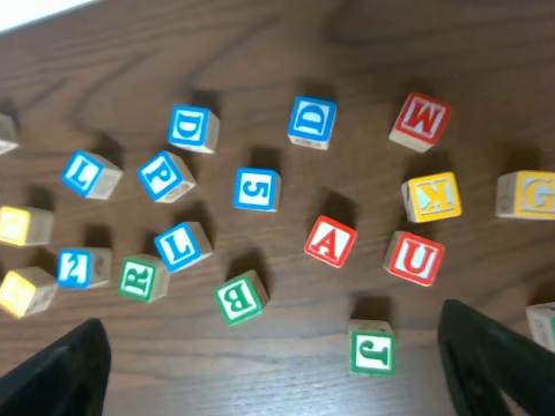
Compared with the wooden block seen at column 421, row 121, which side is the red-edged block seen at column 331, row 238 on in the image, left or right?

left

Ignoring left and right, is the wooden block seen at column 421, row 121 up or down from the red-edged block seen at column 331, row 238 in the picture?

up

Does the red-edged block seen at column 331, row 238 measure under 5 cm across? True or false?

true

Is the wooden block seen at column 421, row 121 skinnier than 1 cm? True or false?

false

